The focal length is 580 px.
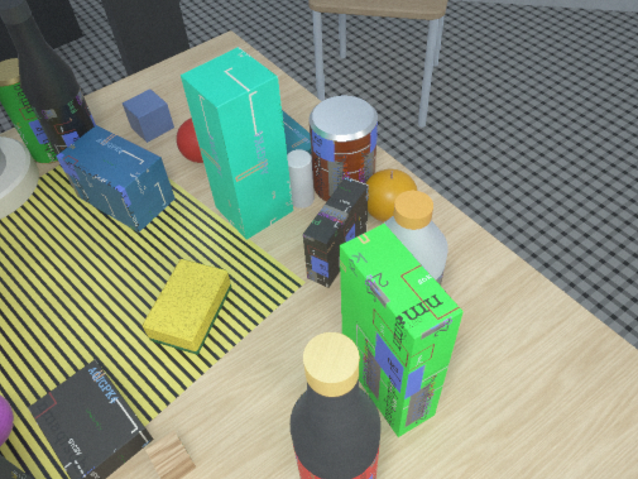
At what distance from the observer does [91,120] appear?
70.2cm

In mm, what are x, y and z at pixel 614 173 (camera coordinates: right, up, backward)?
(970, 217, -1969)

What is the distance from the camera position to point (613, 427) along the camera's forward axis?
0.519m

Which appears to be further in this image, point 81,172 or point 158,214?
point 158,214

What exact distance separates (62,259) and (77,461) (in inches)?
10.09

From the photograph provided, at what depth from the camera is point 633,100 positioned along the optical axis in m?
2.193

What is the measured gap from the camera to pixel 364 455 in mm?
370

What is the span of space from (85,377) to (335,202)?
29.2cm

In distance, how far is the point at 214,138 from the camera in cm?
56.7

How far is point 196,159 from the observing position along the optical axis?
28.53 inches

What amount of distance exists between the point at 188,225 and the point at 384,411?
31.5cm

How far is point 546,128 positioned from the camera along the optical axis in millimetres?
2122

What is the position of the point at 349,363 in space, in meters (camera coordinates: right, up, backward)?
(0.016, -0.066, -0.312)

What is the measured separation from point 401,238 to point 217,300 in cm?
21.8

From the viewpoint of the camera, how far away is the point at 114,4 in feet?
5.958
